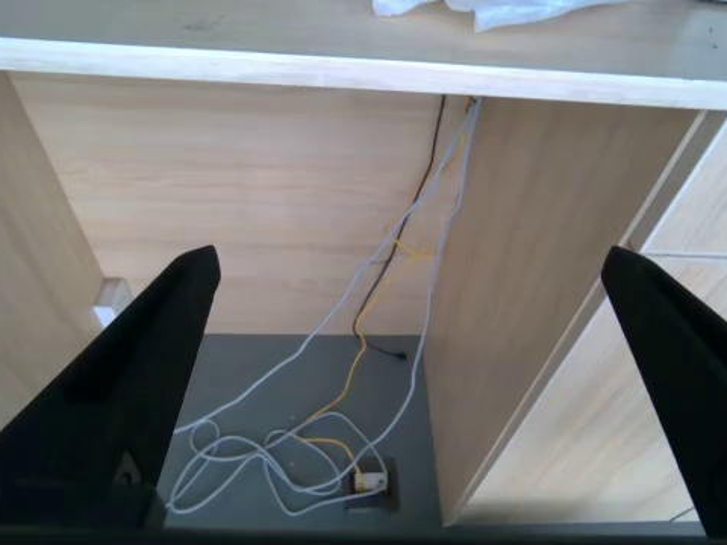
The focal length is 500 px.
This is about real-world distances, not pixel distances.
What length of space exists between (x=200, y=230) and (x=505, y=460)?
2.425 ft

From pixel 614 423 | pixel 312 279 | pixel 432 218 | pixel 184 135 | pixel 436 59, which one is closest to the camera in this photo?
pixel 436 59

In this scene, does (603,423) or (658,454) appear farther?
(658,454)

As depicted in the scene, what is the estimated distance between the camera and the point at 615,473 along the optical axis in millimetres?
750

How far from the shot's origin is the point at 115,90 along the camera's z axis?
857 mm

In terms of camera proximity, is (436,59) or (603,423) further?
(603,423)

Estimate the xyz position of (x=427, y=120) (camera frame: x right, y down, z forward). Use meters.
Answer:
(0.114, -0.262, 0.884)

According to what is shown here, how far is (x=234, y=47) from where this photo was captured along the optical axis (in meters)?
0.268

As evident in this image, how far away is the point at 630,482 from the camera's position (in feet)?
2.558

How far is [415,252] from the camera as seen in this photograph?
1.106 meters

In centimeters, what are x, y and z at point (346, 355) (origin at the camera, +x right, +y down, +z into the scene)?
(-4.0, 21.3, 131.3)

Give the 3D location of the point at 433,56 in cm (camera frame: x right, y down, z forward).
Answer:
(3.9, -11.6, 27.6)

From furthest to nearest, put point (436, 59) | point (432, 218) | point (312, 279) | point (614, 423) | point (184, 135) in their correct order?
point (312, 279), point (432, 218), point (184, 135), point (614, 423), point (436, 59)

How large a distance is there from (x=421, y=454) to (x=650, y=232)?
899mm

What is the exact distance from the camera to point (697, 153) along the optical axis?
33.2cm

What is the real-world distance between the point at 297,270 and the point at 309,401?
1.060ft

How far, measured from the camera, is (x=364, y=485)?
110.5cm

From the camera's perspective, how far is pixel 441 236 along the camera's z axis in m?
1.072

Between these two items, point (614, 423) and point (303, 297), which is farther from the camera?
point (303, 297)

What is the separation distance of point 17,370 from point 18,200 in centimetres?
28.3

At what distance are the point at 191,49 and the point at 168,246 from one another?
0.914 meters

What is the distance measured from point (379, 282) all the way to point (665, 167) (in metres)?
0.849

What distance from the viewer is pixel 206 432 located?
118.0cm
